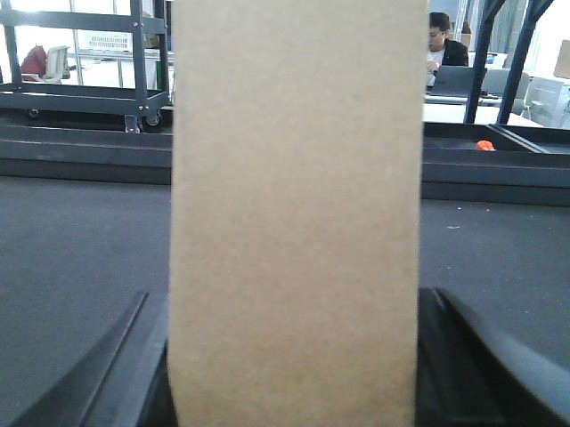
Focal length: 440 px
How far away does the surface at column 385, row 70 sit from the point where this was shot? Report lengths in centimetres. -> 8.6 centimetres
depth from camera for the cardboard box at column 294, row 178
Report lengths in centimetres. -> 8.8 centimetres
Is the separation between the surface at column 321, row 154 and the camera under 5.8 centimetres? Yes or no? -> No
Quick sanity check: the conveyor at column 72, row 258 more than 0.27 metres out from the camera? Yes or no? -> Yes
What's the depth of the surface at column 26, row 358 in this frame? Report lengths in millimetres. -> 466 millimetres
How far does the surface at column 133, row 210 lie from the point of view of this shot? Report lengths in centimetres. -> 81.7 centimetres
